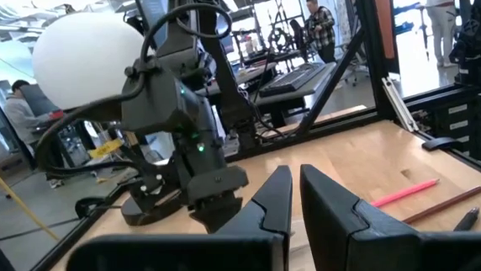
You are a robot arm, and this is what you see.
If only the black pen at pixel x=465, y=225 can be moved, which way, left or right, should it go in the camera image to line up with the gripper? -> left
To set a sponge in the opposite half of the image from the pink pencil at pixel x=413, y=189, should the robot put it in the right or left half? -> left
